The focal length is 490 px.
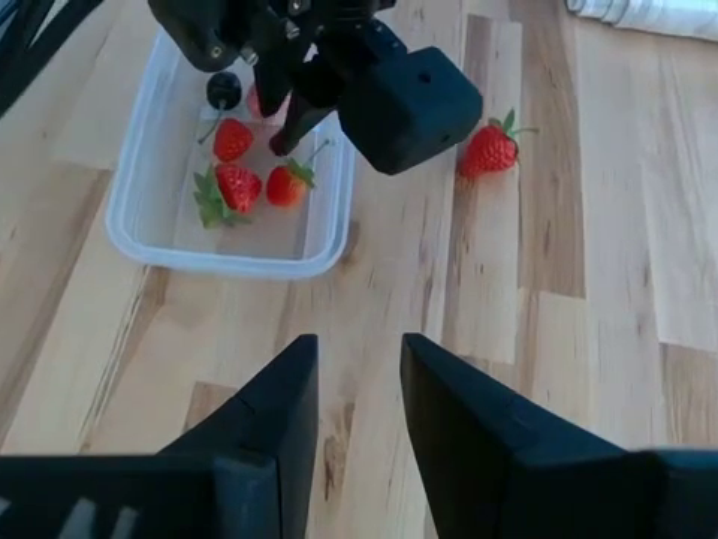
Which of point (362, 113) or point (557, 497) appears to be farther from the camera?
point (362, 113)

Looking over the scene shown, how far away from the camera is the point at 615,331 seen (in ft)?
1.01

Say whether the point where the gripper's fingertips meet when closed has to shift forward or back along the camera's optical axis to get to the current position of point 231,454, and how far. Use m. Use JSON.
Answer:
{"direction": "back", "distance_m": 0.053}

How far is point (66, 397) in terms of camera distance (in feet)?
0.81

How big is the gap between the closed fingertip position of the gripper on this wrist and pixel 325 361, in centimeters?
17.0

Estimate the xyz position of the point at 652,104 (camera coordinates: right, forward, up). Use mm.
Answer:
(214, 375, 121)

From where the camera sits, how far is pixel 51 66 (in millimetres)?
318

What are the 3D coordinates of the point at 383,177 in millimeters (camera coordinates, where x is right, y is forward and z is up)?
(15, 321, 60)

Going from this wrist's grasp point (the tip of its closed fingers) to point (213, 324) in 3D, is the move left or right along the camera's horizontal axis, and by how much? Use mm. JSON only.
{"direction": "left", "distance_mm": 85}

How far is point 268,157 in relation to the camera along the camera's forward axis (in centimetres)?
31.3

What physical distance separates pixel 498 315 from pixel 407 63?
161 mm

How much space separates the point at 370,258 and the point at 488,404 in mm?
229

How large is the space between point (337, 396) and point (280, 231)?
105mm

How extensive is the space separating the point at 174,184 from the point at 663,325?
31.6cm

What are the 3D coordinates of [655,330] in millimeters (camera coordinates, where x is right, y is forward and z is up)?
(180, 311, -37)

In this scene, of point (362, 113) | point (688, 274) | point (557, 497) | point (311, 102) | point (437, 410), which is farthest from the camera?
point (688, 274)

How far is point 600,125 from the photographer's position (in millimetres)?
362

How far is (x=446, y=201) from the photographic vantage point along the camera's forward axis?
321mm

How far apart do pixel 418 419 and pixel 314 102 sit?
0.601 ft

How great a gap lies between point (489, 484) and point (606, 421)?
26.2 centimetres

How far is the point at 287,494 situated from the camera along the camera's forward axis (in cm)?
6.5

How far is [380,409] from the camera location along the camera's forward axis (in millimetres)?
271

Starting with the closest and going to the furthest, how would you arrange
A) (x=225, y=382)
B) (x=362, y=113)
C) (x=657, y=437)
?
(x=362, y=113), (x=225, y=382), (x=657, y=437)

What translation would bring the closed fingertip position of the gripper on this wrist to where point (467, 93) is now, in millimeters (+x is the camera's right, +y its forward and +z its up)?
(44, 99, 93)

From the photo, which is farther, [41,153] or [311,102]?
[41,153]

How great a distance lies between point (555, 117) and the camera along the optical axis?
0.36m

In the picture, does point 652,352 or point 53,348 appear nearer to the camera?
point 53,348
